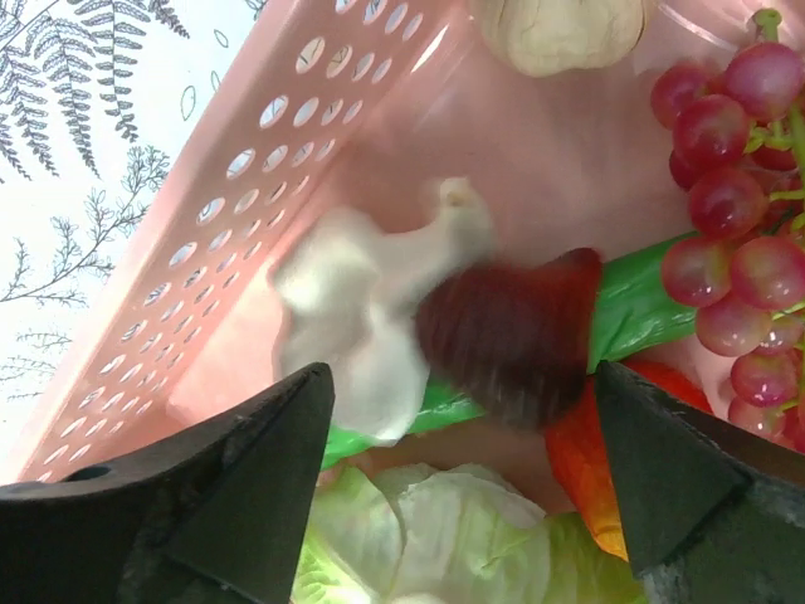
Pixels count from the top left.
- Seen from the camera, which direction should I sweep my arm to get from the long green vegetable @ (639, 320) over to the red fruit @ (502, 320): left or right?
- Left
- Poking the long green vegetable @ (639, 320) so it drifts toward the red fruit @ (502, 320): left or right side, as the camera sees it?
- Right
